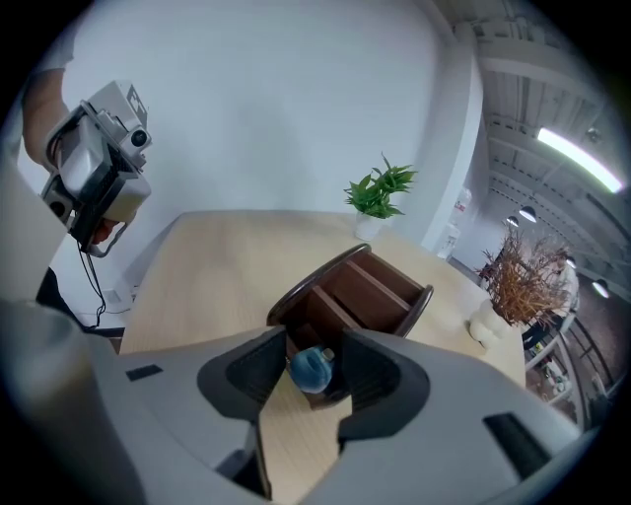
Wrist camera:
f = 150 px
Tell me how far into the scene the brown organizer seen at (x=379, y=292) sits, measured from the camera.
I'd estimate 13.1 cm.
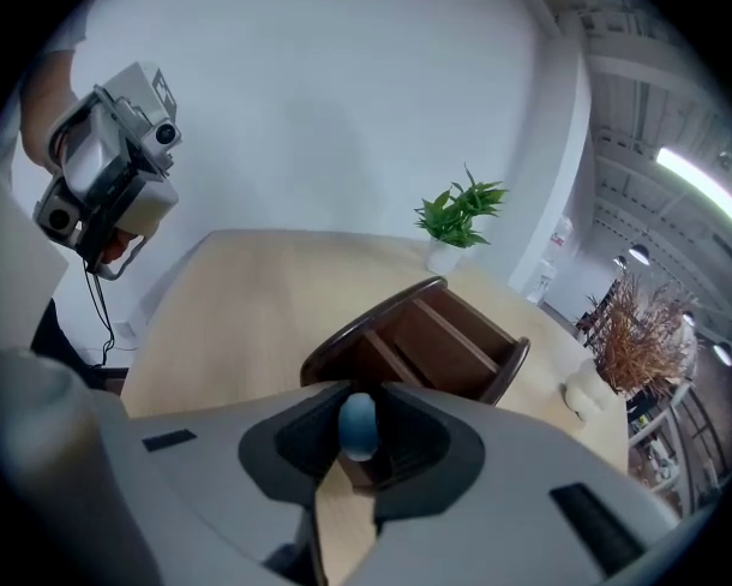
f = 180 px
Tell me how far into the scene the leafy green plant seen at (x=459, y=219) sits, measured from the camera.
I'd estimate 37.9 cm.
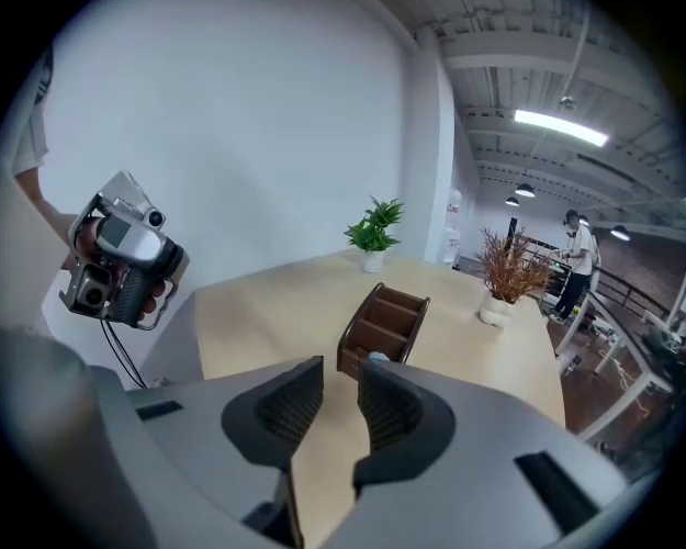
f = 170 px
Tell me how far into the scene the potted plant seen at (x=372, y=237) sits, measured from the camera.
I'd estimate 56.2 cm.
